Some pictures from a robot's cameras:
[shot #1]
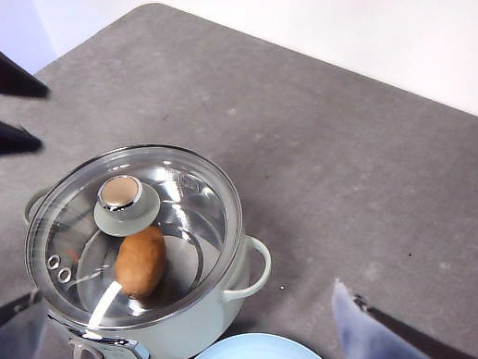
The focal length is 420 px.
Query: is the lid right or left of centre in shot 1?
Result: left
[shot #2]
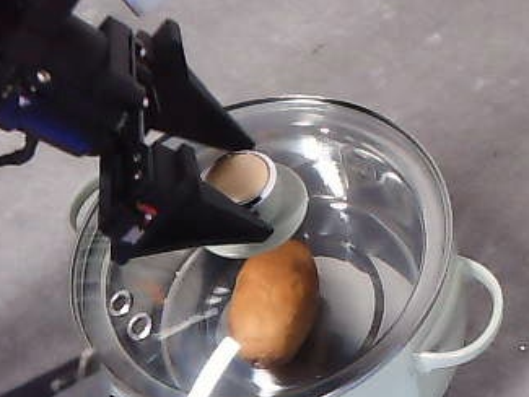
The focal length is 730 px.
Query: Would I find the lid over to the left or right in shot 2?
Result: right
